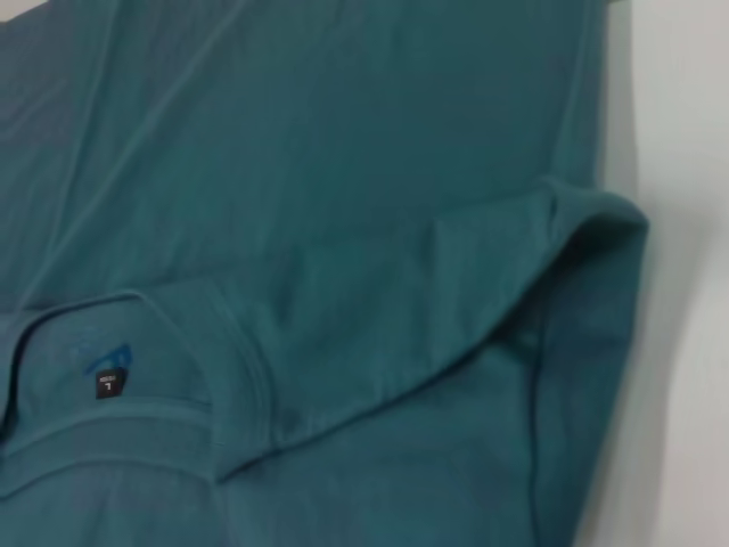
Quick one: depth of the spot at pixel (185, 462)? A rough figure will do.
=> 12 inches
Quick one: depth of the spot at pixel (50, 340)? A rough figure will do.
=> 16 inches
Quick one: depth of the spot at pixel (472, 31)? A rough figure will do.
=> 14 inches
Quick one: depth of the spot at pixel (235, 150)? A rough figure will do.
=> 16 inches
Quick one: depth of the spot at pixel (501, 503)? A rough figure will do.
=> 10 inches
